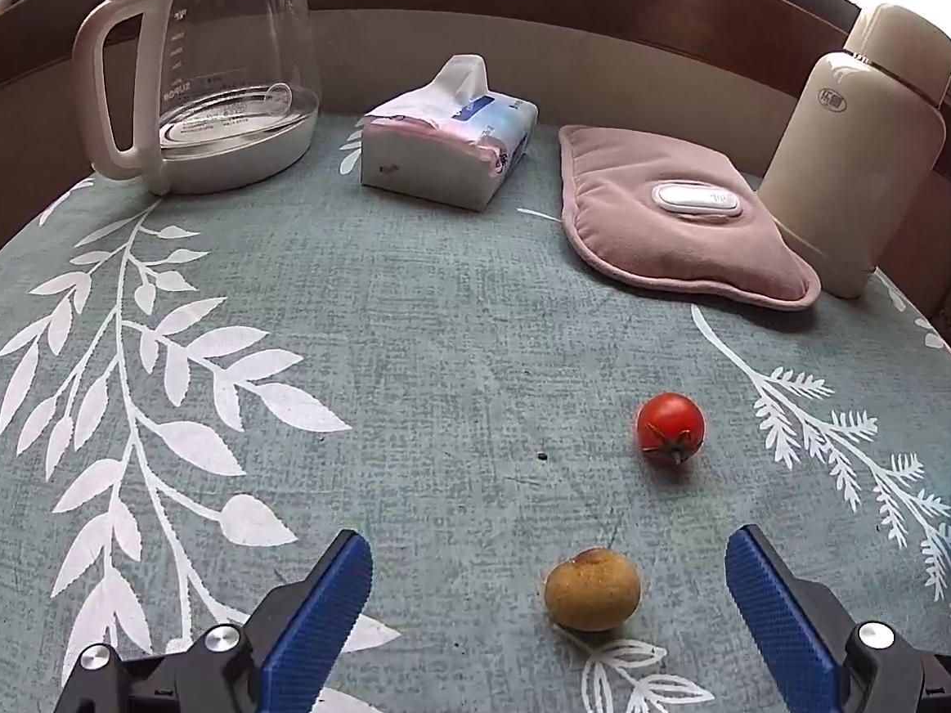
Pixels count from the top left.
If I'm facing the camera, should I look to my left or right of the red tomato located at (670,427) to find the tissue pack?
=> Right.
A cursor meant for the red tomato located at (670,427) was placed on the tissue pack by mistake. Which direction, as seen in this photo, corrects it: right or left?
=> Right.
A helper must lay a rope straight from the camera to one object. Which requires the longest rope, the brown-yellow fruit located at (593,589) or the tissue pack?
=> The tissue pack.
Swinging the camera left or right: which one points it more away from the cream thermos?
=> Left.
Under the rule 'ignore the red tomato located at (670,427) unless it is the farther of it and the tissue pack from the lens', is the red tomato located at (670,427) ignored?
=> Yes.
